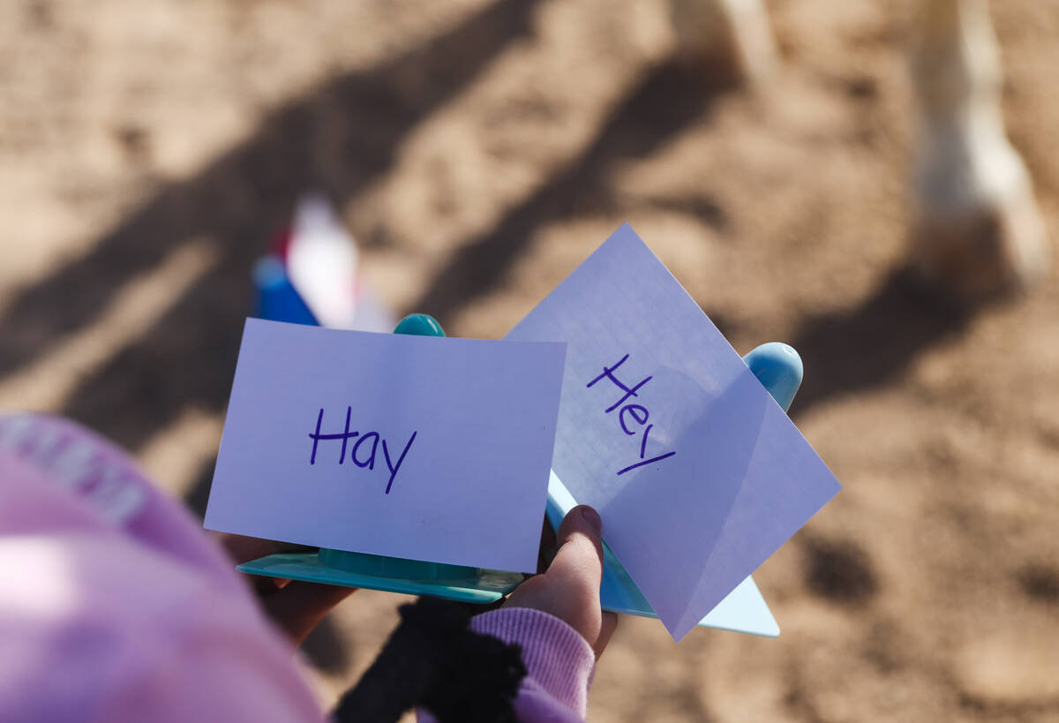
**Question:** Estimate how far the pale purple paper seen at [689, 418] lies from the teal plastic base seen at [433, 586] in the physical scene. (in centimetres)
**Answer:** 11.9

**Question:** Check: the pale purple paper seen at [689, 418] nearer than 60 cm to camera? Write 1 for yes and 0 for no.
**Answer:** 1

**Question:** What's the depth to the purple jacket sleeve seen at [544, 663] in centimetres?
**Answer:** 41.1

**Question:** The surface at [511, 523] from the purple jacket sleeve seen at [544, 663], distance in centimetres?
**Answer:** 6.0

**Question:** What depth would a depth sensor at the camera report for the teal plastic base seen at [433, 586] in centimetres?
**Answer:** 44.7

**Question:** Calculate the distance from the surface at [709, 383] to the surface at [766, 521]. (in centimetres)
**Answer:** 5.7

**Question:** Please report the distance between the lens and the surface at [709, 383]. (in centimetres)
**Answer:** 44.8

